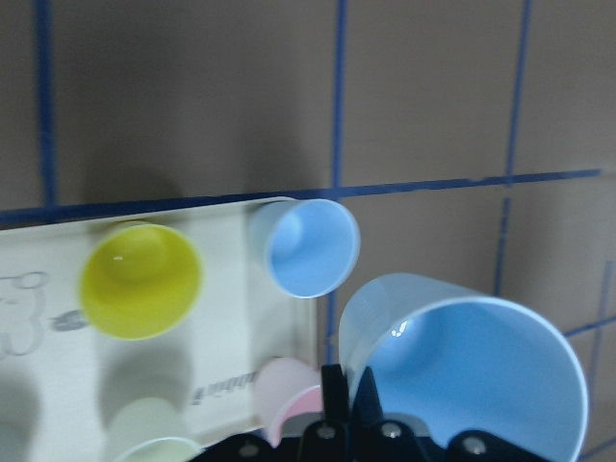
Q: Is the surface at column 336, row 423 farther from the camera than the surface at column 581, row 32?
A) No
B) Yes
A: A) No
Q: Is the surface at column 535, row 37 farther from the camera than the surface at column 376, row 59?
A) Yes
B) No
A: A) Yes
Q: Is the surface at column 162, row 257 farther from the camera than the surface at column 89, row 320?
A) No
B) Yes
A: B) Yes
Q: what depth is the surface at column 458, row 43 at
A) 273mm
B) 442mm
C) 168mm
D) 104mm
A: B) 442mm
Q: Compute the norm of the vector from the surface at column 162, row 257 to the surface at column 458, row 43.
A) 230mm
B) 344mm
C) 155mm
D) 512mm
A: B) 344mm
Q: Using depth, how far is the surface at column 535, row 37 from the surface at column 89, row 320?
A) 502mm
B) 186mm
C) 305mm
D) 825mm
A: A) 502mm
